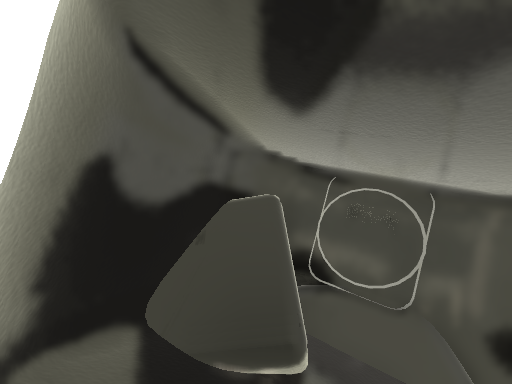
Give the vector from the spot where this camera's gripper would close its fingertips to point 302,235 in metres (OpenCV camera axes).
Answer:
(0.020, 0.040, -0.091)

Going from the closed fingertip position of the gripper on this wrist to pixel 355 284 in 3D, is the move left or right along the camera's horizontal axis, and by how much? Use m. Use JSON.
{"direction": "right", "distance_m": 0.031}

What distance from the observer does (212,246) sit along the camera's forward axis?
0.05m

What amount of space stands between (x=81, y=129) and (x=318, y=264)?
0.191ft

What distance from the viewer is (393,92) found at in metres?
0.02

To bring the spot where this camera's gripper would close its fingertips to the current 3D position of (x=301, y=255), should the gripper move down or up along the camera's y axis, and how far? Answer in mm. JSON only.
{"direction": "down", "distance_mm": 45}

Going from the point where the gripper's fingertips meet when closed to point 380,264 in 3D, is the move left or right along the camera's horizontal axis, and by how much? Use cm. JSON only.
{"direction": "right", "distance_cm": 3.8}

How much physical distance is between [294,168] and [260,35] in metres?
0.05

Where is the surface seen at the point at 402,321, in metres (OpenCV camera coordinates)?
(0.033, 0.029, 0.051)

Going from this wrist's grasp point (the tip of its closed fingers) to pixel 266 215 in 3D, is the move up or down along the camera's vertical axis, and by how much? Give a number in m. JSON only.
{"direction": "down", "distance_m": 0.033}

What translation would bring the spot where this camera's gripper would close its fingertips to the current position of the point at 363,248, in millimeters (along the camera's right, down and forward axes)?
(35, 42, -98)

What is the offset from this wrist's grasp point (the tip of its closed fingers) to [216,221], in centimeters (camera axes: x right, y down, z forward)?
(-0.2, 3.4, -10.3)

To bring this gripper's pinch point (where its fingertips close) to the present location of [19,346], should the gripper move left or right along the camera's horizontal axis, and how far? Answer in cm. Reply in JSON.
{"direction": "left", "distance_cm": 1.6}

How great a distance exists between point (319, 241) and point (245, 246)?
25 mm

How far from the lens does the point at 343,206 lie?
0.203 ft

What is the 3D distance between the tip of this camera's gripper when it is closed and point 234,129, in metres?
0.11

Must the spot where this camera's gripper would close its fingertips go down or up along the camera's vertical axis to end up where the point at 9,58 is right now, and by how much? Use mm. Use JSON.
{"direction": "up", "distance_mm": 45}

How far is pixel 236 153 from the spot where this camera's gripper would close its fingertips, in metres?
0.10

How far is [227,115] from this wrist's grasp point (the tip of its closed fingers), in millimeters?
114

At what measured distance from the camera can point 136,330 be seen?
36 millimetres
